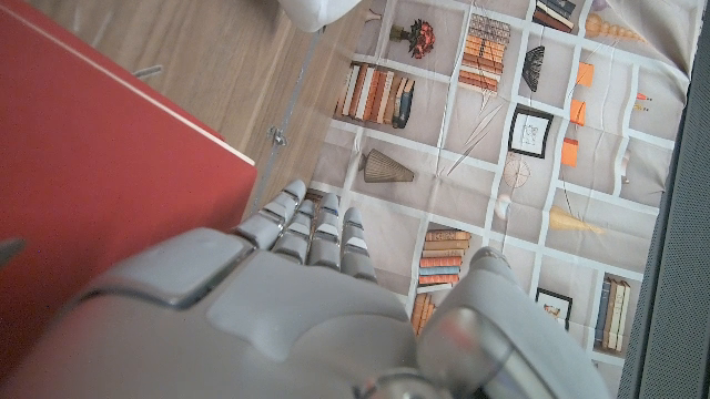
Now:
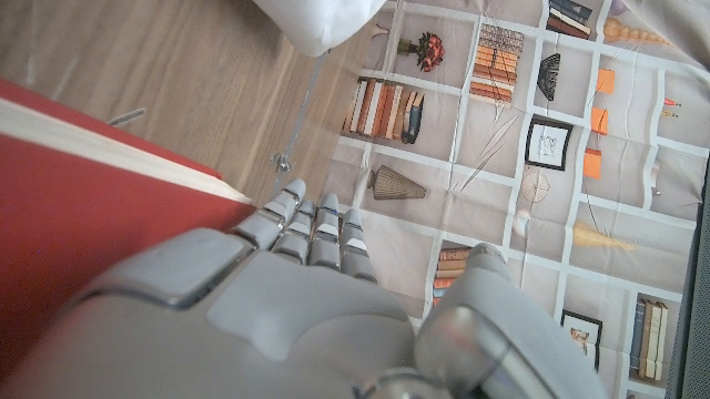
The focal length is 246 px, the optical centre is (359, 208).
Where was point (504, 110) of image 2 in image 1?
[490, 98]
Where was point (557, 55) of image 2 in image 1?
[541, 48]
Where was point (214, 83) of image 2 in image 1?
[220, 50]
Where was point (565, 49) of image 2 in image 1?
[549, 42]
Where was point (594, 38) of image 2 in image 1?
[576, 32]
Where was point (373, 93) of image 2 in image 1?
[365, 78]
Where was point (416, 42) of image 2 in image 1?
[408, 29]
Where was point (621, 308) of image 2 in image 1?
[590, 286]
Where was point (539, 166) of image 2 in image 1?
[522, 154]
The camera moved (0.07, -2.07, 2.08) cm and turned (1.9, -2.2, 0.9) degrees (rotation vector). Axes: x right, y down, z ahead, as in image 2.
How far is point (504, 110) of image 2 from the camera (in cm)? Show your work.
In image 1: (490, 98)
Lens distortion: small, but non-square pixels can throw off triangulation
Depth by eye ~ 58.5 cm
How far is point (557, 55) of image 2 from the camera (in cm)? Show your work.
In image 1: (541, 48)
Lens distortion: small, but non-square pixels can throw off triangulation
Depth by eye ~ 59.6 cm
